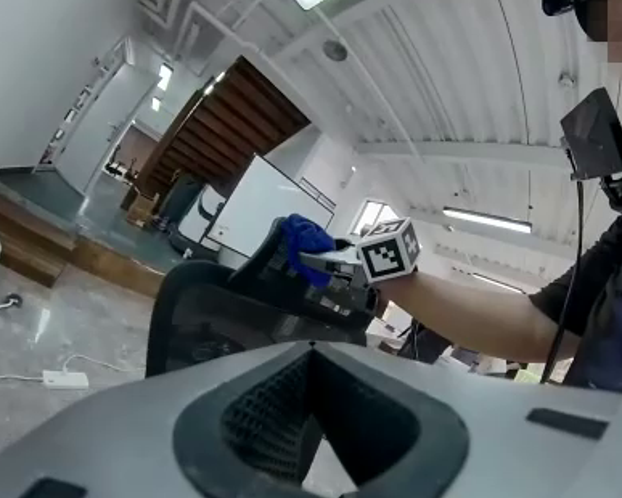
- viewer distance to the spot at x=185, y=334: 15 in
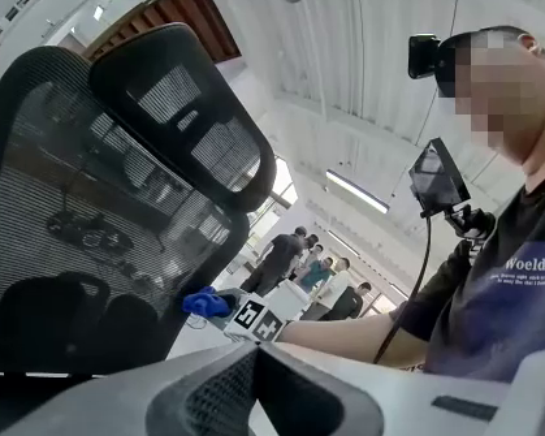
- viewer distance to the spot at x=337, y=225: 211 in
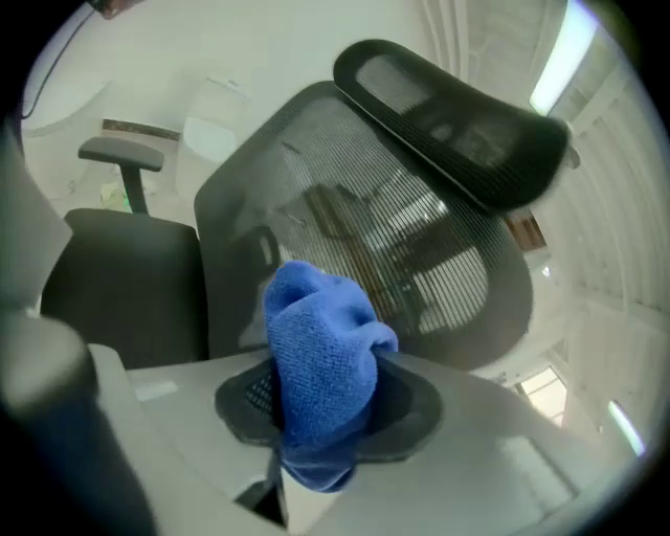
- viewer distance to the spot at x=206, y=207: 12 in
